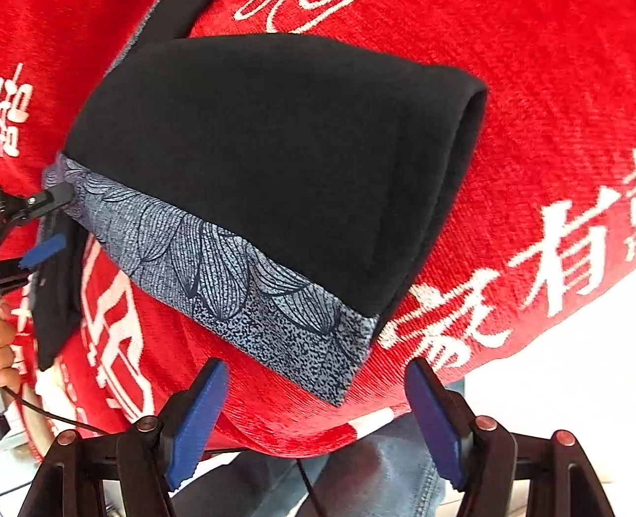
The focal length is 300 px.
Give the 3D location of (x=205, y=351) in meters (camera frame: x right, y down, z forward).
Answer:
(-0.073, 0.059, 0.180)

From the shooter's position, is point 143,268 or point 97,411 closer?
point 143,268

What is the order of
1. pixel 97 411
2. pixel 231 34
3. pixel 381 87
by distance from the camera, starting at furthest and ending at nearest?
pixel 97 411 > pixel 231 34 > pixel 381 87

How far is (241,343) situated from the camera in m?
0.168

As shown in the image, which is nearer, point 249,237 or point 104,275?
point 249,237

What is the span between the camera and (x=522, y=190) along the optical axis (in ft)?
0.419

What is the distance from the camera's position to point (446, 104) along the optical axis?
0.115 meters

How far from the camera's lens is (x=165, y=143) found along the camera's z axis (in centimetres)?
18.1

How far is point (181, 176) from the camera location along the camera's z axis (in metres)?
0.177

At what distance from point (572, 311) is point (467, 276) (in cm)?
9.5

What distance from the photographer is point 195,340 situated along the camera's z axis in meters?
0.182

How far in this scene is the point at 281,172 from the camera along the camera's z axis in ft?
0.490

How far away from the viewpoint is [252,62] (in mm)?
152

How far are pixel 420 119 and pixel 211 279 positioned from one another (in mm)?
139

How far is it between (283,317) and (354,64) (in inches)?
5.41

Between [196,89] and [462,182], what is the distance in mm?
174

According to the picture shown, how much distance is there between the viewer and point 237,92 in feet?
0.516

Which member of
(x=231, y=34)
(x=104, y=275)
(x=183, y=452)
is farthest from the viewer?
(x=104, y=275)

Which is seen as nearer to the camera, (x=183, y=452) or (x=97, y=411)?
(x=183, y=452)

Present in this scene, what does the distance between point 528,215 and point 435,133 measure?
0.066 m

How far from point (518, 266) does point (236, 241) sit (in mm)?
154

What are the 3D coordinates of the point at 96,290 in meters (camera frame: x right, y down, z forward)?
(-0.224, 0.027, 0.246)

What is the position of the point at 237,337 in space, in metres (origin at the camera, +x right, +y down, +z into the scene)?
(-0.047, 0.046, 0.168)
